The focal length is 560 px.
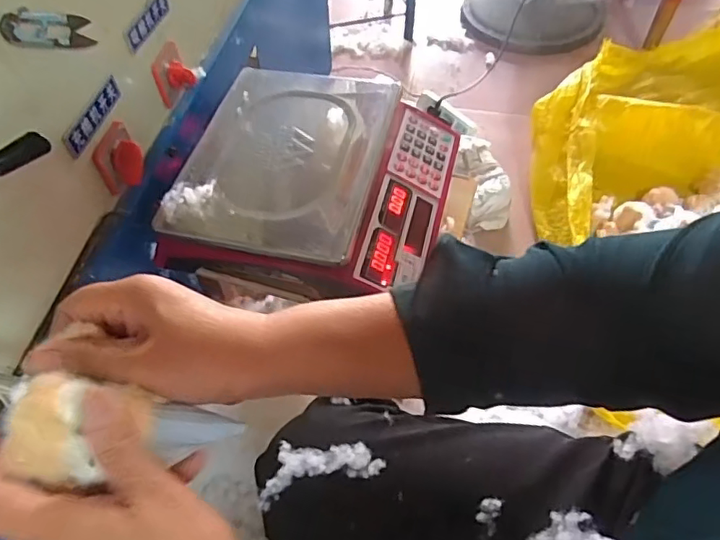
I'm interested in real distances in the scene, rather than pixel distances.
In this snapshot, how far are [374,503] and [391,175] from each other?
0.393 metres

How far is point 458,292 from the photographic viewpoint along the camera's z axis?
311mm

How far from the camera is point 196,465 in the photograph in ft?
0.994

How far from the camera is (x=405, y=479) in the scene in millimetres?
427

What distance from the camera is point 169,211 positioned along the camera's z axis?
61.4 cm

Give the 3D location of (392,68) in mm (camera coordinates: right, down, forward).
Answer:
(89, -553, 1543)

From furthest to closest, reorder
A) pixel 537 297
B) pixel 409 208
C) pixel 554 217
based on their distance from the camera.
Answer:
pixel 554 217 > pixel 409 208 > pixel 537 297

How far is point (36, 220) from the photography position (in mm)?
545

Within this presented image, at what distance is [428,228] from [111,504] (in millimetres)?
509

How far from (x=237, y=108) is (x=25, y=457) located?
55.0 centimetres

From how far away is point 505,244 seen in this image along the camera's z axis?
130.3cm

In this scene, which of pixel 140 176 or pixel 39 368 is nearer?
pixel 39 368

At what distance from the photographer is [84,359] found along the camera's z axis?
0.275 m

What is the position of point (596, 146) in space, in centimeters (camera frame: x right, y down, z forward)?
(54.5, -28.7, 132.0)

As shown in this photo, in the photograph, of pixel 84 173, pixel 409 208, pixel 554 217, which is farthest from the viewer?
pixel 554 217

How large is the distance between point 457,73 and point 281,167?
1141 millimetres

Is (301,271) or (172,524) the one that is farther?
(301,271)

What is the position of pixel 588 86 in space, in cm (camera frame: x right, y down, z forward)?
(54.7, -43.8, 136.4)

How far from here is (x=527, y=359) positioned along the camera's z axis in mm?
319

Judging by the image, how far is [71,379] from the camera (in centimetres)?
26.6

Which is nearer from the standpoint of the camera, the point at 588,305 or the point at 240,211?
the point at 588,305

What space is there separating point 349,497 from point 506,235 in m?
0.974

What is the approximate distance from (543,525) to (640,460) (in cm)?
9.9
